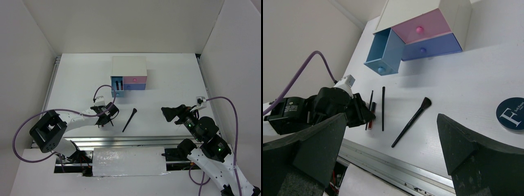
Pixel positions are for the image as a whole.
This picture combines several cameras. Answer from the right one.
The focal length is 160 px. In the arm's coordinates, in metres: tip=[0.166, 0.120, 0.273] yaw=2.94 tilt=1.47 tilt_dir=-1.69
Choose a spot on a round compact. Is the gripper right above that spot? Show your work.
Round compact: at (511, 114)
Spot straight below the gripper: (477, 160)
Gap right in the picture ≈ 0.085 m
Gap up in the picture ≈ 0.066 m
Picture right, in the arm's axes = (cos(yaw), sin(yaw)) = (cos(2.94), sin(2.94)) = (-0.980, 0.200)
Picture up, in the arm's axes = (-sin(yaw), cos(yaw)) = (-0.200, -0.980)
Move = gap right · picture right + gap up · picture up = 0.085 · (-0.980, 0.200) + 0.066 · (-0.200, -0.980) = (-0.097, -0.048) m
Target = tip + move = (0.166, 0.120) + (-0.097, -0.048) = (0.069, 0.072) m
Distance to move = √((-0.097)² + (-0.048)²) = 0.108 m
Lined up (within 0.02 m)? 0.108 ≥ 0.02, so no
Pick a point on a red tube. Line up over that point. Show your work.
Red tube: at (370, 125)
Spot straight below the gripper: (477, 160)
Gap right in the picture ≈ -0.319 m
Gap up in the picture ≈ 0.153 m
Picture right, in the arm's axes = (cos(yaw), sin(yaw)) = (cos(2.94), sin(2.94)) = (-0.980, 0.200)
Picture up, in the arm's axes = (-sin(yaw), cos(yaw)) = (-0.200, -0.980)
Move = gap right · picture right + gap up · picture up = -0.319 · (-0.980, 0.200) + 0.153 · (-0.200, -0.980) = (0.282, -0.214) m
Target = tip + move = (0.166, 0.120) + (0.282, -0.214) = (0.448, -0.094) m
Distance to move = √(0.282² + (-0.214)²) = 0.354 m
Already lined up (within 0.02 m)? 0.354 ≥ 0.02, so no
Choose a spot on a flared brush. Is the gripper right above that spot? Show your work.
Flared brush: at (410, 123)
Spot straight below the gripper: (477, 160)
Gap right in the picture ≈ -0.150 m
Gap up in the picture ≈ 0.116 m
Picture right, in the arm's axes = (cos(yaw), sin(yaw)) = (cos(2.94), sin(2.94)) = (-0.980, 0.200)
Picture up, in the arm's axes = (-sin(yaw), cos(yaw)) = (-0.200, -0.980)
Move = gap right · picture right + gap up · picture up = -0.150 · (-0.980, 0.200) + 0.116 · (-0.200, -0.980) = (0.124, -0.144) m
Target = tip + move = (0.166, 0.120) + (0.124, -0.144) = (0.290, -0.024) m
Distance to move = √(0.124² + (-0.144)²) = 0.190 m
Lined up (within 0.02 m)? 0.190 ≥ 0.02, so no
